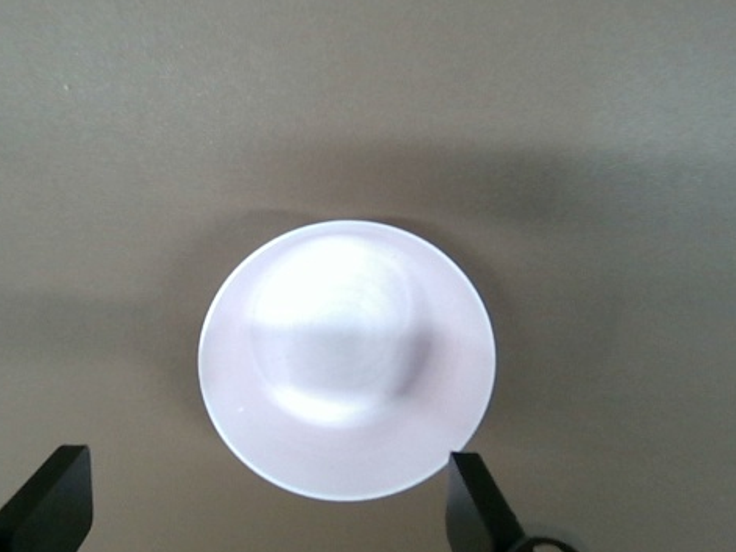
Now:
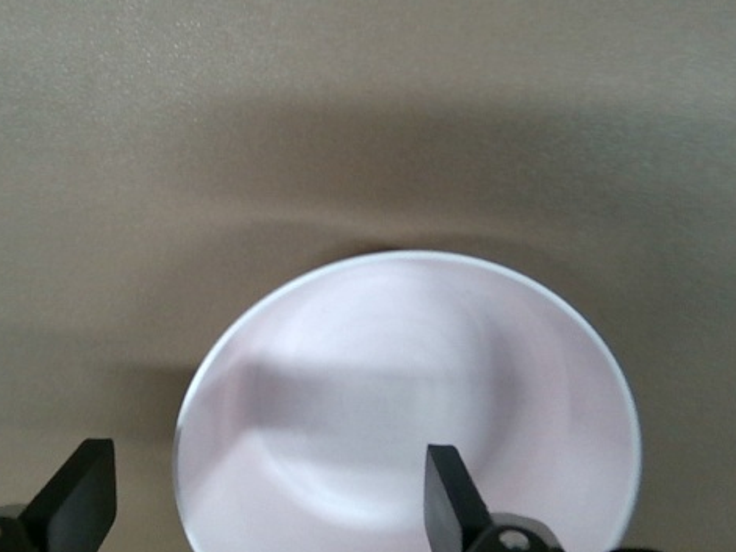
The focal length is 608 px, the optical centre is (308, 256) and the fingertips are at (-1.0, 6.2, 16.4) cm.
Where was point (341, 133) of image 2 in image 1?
[308, 150]
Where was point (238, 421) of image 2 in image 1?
[238, 350]
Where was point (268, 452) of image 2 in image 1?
[261, 374]
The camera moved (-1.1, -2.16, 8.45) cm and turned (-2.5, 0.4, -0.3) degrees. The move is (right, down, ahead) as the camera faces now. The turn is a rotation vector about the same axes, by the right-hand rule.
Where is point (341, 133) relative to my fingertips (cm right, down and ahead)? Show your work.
Same point in image 1: (308, 150)
Lens distortion: small
Without the rotation = (308, 150) rotated by (2.5, -0.4, 0.3) degrees = (304, 122)
Disparity in x = 304 - 341 = -37 px
Pixels from centre = 304 - 308 = -4 px
Depth = (focal length × move right - pixels from centre × move ahead) / disparity = (608 × (-1.1) - (-4) × 8.45) / (-37) = (-668.8 - (-33.8)) / (-37) = -635 / (-37) = 17.2 cm
Right of the camera = (x - centre x) × depth / focal length = (341 - 308) × 17.2 / 608 = 0.9 cm
Down from the camera = (y - centre y) × depth / focal length = (133 - 256) × 17.2 / 608 = -3.5 cm
From the fingertips = (right, down, depth) - fingertips = (0.9, -3.5, 17.2) - (-1.0, 6.2, 16.4) = (1.9, -9.7, 0.8) cm
Would the fingertips close on that exact spot? no
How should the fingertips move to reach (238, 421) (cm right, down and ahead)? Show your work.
Same point in image 1: (238, 350)
Lens distortion: small
Without the rotation = (238, 350) rotated by (2.5, -0.4, 0.3) degrees = (234, 323)
Disparity in y = 323 - 421 = -98 px
Pixels from centre = 323 - 256 = 67 px
Depth = (focal length × move down - pixels from centre × move ahead) / disparity = (608 × (-2.16) - 67 × 8.45) / (-98) = (-1313.28 - 566.15) / (-98) = -1879.43 / (-98) = 19.2 cm
Right of the camera = (x - centre x) × depth / focal length = (238 - 308) × 19.2 / 608 = -2.2 cm
Down from the camera = (y - centre y) × depth / focal length = (421 - 256) × 19.2 / 608 = 5.2 cm
From the fingertips = (right, down, depth) - fingertips = (-2.2, 5.2, 19.2) - (-1.0, 6.2, 16.4) = (-1.2, -1.0, 2.8) cm
Would the fingertips close on that exact spot? no
